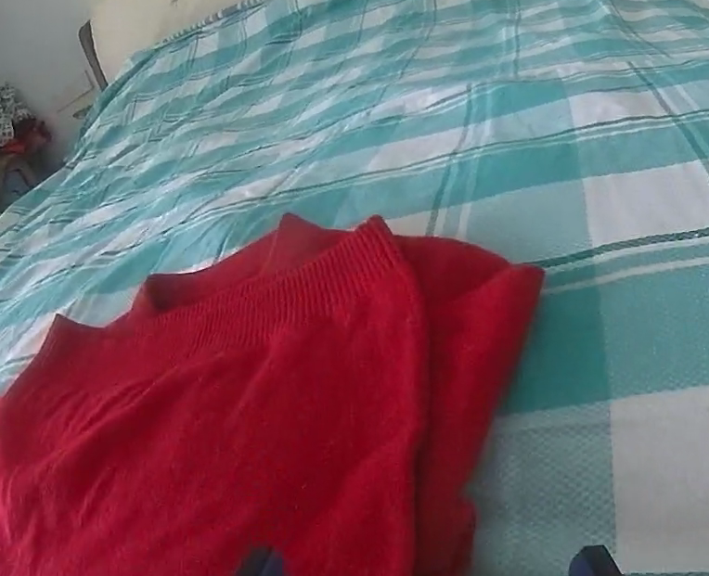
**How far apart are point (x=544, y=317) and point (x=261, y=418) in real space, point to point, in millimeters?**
138

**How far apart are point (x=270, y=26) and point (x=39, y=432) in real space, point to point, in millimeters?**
1271

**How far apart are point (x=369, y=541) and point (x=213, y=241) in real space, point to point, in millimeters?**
340

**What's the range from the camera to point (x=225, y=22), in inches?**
56.8

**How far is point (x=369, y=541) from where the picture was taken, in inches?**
6.9

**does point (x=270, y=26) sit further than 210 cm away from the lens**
Nope

